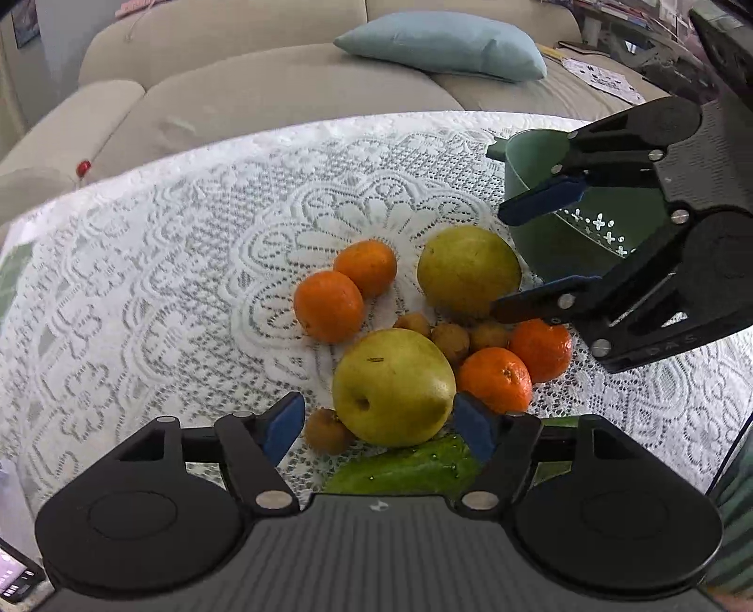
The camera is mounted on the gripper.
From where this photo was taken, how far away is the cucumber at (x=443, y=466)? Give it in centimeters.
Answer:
15.3 centimeters
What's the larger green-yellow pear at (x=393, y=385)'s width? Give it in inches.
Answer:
2.3 inches
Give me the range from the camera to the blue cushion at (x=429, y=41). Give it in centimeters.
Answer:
55.0 centimeters
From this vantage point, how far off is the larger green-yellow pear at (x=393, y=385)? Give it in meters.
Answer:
0.156 meters
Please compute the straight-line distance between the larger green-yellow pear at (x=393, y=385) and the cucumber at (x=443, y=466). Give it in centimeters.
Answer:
4.6 centimeters
